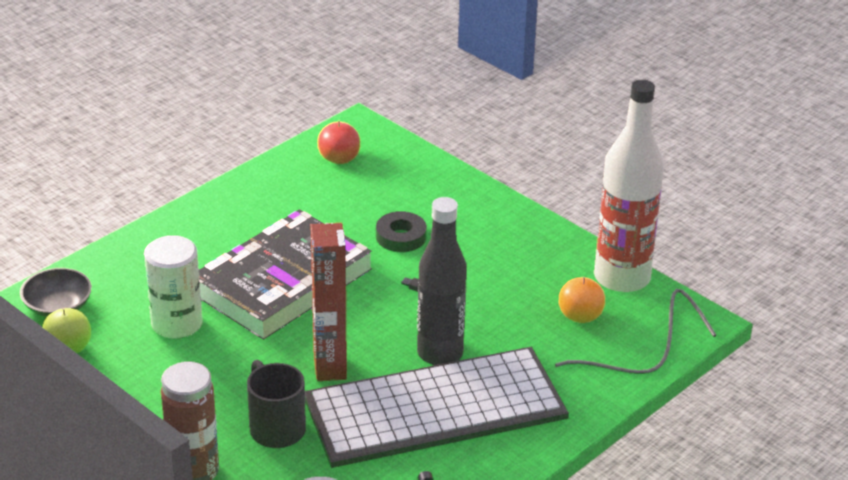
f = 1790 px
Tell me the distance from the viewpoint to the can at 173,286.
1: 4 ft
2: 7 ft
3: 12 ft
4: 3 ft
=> 2
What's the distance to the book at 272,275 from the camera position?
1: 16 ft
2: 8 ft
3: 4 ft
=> 2
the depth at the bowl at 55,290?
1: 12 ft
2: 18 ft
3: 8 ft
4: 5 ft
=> 3
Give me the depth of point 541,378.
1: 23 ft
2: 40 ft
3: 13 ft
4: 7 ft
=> 4
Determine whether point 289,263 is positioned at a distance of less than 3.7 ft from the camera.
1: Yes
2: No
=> 2
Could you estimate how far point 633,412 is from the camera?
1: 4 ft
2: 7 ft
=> 2
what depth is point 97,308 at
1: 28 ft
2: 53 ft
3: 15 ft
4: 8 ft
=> 4
